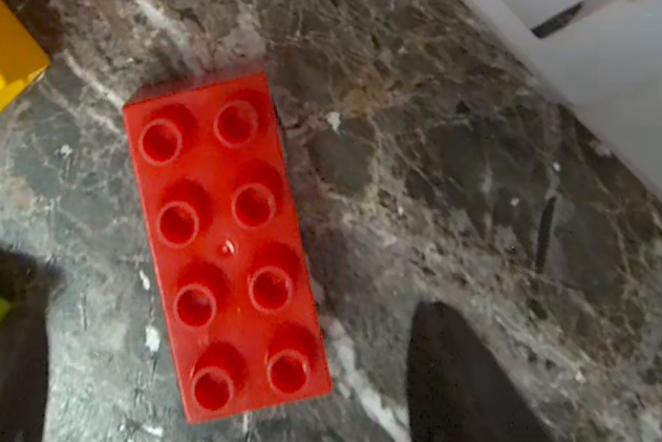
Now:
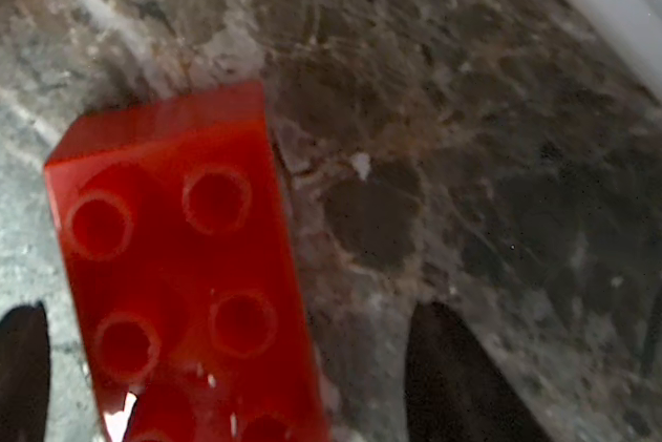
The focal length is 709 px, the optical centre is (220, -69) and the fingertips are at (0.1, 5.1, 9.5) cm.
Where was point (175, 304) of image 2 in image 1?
[209, 196]
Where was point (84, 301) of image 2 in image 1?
[149, 196]
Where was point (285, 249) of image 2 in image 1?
[282, 169]
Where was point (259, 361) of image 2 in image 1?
[264, 233]
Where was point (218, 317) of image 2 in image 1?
[237, 202]
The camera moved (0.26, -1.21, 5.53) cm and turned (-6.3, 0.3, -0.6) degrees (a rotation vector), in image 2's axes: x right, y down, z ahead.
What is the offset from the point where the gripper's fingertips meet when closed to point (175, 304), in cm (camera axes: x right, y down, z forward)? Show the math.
In image 1: (209, 196)
Lens distortion: small
With the camera's turn undone = (209, 196) rotated by (6.3, -0.3, 0.6) degrees = (203, 110)
Disparity in y = 110 − 304 = -194 px
Pixels from centre = 110 − (-69) = 179 px
Depth = (focal length × move down − pixels from centre × move ahead) ÷ disparity = (709 × (-1.21) − 179 × 5.53) ÷ (-194) = (-857.89 − 989.87) ÷ (-194) = -1847.76 ÷ (-194) = 9.5 cm
Right of the camera ≈ -0.6 cm
Down from the camera ≈ 4.7 cm
Offset = (right, down, depth) − fingertips = (-0.6, 4.7, 9.5) − (0.1, 5.1, 9.5) = (-0.7, -0.4, 0.0) cm
If I closed now, would that point be between the fingertips? yes
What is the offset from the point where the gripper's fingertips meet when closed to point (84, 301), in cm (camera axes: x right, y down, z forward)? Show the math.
In image 1: (149, 196)
Lens distortion: small
With the camera's turn undone = (149, 196) rotated by (6.3, -0.3, 0.6) degrees = (145, 110)
Disparity in y = 110 − 301 = -191 px
Pixels from centre = 110 − (-69) = 179 px
Depth = (focal length × move down − pixels from centre × move ahead) ÷ disparity = (709 × (-1.21) − 179 × 5.53) ÷ (-191) = (-857.89 − 989.87) ÷ (-191) = -1847.76 ÷ (-191) = 9.7 cm
Right of the camera ≈ -1.9 cm
Down from the camera ≈ 4.7 cm
Offset = (right, down, depth) − fingertips = (-1.9, 4.7, 9.7) − (0.1, 5.1, 9.5) = (-2.0, -0.4, 0.2) cm
If I closed now, would that point be between the fingertips? yes
